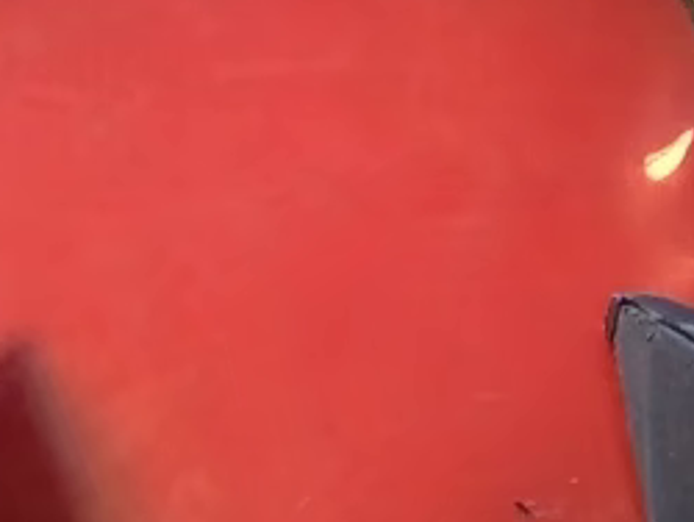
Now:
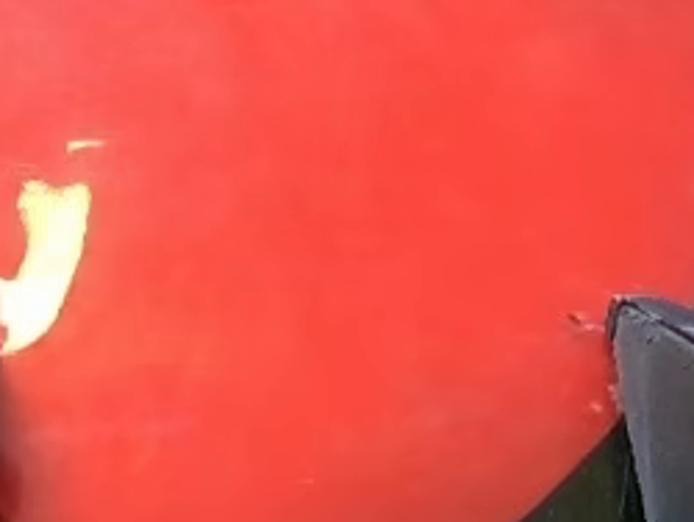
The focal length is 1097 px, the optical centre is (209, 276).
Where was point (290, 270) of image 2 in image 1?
[239, 495]
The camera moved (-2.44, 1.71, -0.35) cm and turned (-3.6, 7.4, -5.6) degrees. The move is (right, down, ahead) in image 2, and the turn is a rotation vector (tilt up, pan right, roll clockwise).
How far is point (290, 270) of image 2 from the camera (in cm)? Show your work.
Same point in image 1: (239, 495)
Lens distortion: small
Without the rotation = (239, 495) rotated by (3.6, -7.4, 5.6) degrees = (79, 420)
Parallax in x = 79 − 290 = -211 px
Pixels from centre = 79 − 209 = -130 px
Depth = (focal length × move right − pixels from centre × move ahead) / parallax = (1097 × (-2.44) − (-130) × (-0.35)) / (-211) = (-2676.68 − 45.5) / (-211) = -2722.18 / (-211) = 12.9 cm
